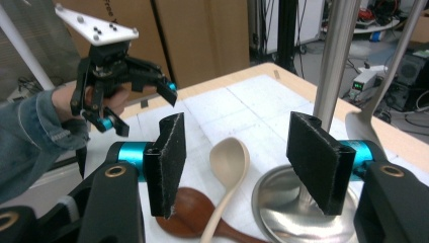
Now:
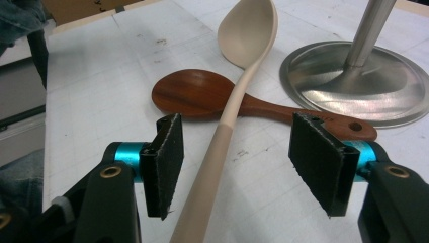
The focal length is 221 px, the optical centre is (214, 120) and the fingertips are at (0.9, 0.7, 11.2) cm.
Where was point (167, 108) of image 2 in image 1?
[164, 225]
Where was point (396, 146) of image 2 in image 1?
out of view
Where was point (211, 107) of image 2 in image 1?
[196, 228]
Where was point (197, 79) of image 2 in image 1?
[190, 197]
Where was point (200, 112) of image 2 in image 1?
[187, 233]
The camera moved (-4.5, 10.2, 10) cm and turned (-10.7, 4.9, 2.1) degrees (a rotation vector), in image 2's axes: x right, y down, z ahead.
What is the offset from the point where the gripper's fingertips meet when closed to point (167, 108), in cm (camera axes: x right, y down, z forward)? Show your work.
Same point in image 1: (164, 225)
Lens distortion: small
Corrected for the turn = (164, 225) rotated by (10.7, -4.9, -2.1) degrees = (151, 182)
Parallax in y = 182 - 108 = 74 px
Pixels from centre = 182 - 120 = 62 px
Depth = (focal length × move down - pixels from centre × move ahead) / parallax = (221 × 10.2 - 62 × 10) / 74 = (2254.2 - 620) / 74 = 1634.2 / 74 = 22.1 cm
Right of the camera = (x - centre x) × depth / focal length = (167 - 214) × 22.1 / 221 = -4.7 cm
Down from the camera = (y - centre y) × depth / focal length = (108 - 120) × 22.1 / 221 = -1.2 cm
From the fingertips = (right, down, depth) - fingertips = (-4.7, -1.2, 22.1) - (0.9, 0.7, 11.2) = (-5.6, -1.9, 10.9) cm
Between the fingers? no
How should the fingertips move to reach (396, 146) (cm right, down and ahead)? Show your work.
Same point in image 1: out of view, so can't triangulate
Depth by eye ≈ 17.8 cm
Right of the camera = (x - centre x) × depth / focal length = (396 - 214) × 17.8 / 221 = 14.7 cm
Down from the camera = (y - centre y) × depth / focal length = (146 - 120) × 17.8 / 221 = 2.1 cm
From the fingertips = (right, down, depth) - fingertips = (14.7, 2.1, 17.8) - (0.9, 0.7, 11.2) = (13.8, 1.4, 6.6) cm
Between the fingers? no
